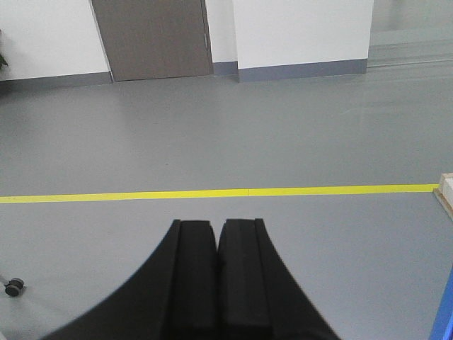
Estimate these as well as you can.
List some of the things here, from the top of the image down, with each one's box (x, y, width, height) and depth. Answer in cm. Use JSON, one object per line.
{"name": "brown door", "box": [92, 0, 120, 81], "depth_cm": 294.6}
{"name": "black caster wheel", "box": [5, 278, 19, 19], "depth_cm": 121.7}

